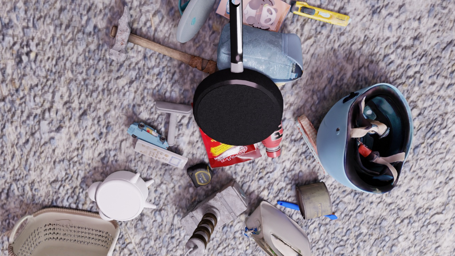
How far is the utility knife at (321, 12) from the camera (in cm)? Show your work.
Edge pixels: (295, 6), (349, 22)
True size parallel to the image plane ≈ 13.3 cm
Apparent size = √((349 - 295)² + (22 - 6)²) = 56 px
Focal length ≈ 330 px
Distance = focal length × true size / apparent size = 330 × 13.3 / 56 = 78.4 cm
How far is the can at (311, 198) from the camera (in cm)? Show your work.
Edge pixels: (310, 184), (317, 217)
True size parallel to the image plane ≈ 9.2 cm
Apparent size = √((317 - 310)² + (217 - 184)²) = 34 px
Distance = focal length × true size / apparent size = 330 × 9.2 / 34 = 89.3 cm
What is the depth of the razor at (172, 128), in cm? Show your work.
Edge pixels: (171, 102), (171, 146)
True size parallel to the image plane ≈ 11.0 cm
Apparent size = 146 - 102 = 44 px
Distance = focal length × true size / apparent size = 330 × 11.0 / 44 = 82.5 cm
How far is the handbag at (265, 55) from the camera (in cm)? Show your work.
Edge pixels: (217, 48), (302, 62)
True size parallel to the image plane ≈ 19.2 cm
Apparent size = √((302 - 217)² + (62 - 48)²) = 86 px
Distance = focal length × true size / apparent size = 330 × 19.2 / 86 = 73.7 cm
